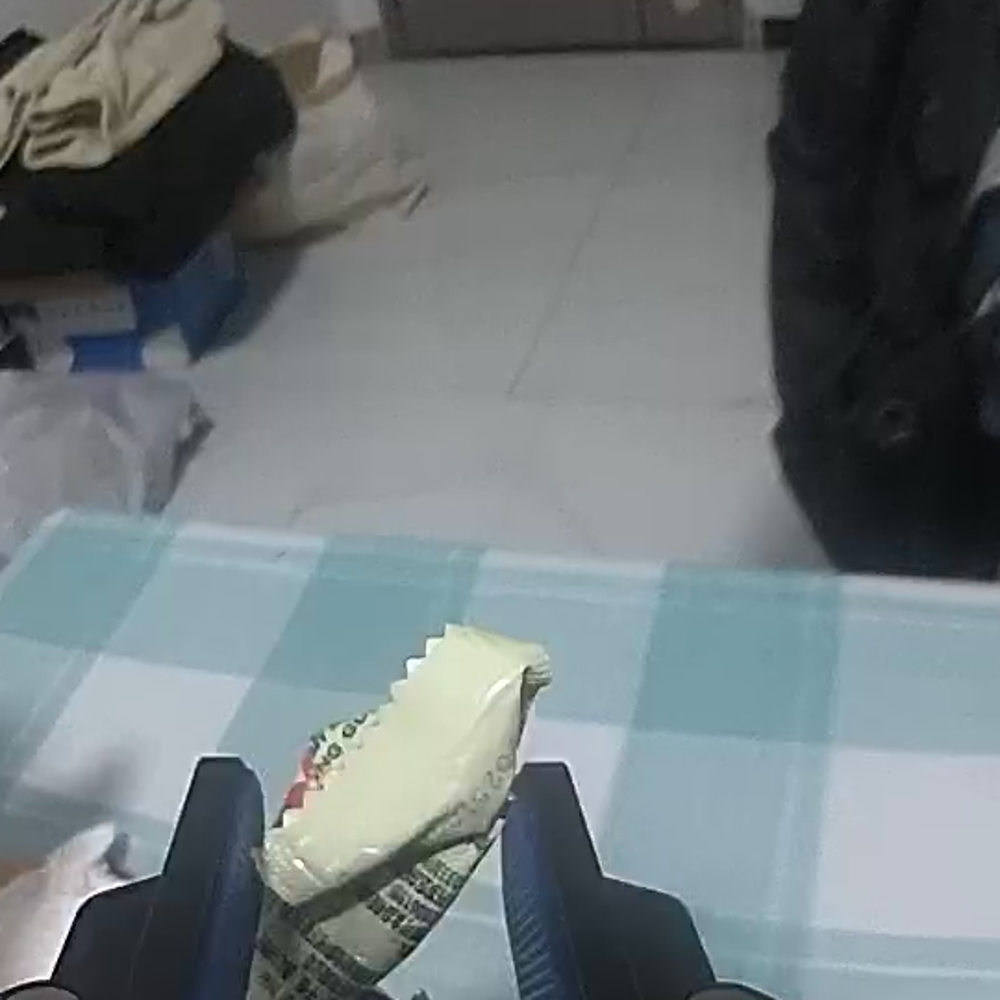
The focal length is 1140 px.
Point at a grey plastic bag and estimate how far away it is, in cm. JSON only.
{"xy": [36, 452], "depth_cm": 118.6}
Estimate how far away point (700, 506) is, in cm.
113.4
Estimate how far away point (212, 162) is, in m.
1.356
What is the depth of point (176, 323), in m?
1.529
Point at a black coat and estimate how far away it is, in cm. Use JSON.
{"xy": [887, 175], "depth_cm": 46.3}
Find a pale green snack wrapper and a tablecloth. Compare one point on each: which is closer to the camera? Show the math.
Pale green snack wrapper: at (417, 756), depth ≈ 11.1 cm
Tablecloth: at (749, 695), depth ≈ 38.5 cm
Compare the depths: 11.1 < 38.5
Closer: pale green snack wrapper
